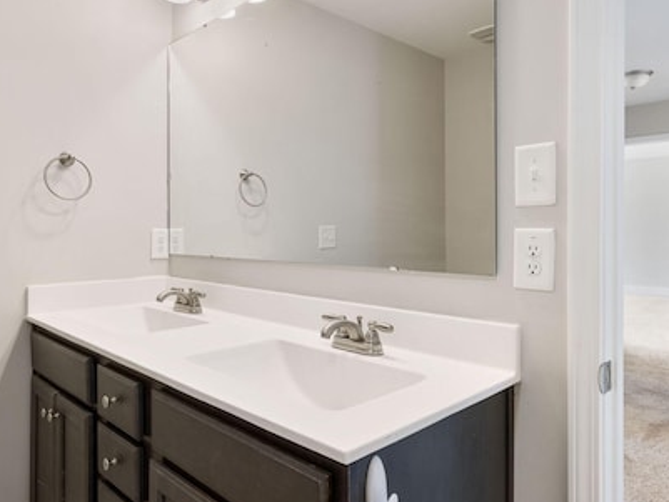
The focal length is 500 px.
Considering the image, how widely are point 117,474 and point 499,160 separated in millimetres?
1174

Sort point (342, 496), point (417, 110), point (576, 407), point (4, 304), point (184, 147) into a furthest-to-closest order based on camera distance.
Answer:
1. point (184, 147)
2. point (4, 304)
3. point (417, 110)
4. point (576, 407)
5. point (342, 496)

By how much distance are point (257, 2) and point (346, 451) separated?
153 cm

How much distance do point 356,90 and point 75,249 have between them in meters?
1.17

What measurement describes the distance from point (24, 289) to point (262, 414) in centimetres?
129

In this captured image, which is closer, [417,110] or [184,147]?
[417,110]

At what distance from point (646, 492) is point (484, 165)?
190cm

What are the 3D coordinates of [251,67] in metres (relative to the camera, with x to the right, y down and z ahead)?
(-0.30, -0.67, 1.78)

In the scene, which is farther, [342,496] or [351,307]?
[351,307]

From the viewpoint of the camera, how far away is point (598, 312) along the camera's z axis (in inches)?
38.9

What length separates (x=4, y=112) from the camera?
1.62 meters

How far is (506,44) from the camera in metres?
1.09

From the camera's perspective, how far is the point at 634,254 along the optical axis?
7306mm

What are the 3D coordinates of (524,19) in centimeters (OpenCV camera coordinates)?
(40, -50, 106)

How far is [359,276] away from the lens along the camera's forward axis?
1.41 m

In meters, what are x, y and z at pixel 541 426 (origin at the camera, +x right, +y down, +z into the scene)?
(0.42, 0.35, 1.07)

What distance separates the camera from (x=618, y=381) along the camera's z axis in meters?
1.06

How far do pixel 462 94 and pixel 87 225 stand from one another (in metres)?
1.42

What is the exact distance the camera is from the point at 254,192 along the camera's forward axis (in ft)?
5.86

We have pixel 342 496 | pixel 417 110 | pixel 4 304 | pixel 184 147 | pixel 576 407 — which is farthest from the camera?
pixel 184 147

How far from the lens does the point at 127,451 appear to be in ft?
3.97

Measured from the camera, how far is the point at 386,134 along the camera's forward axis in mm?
1408
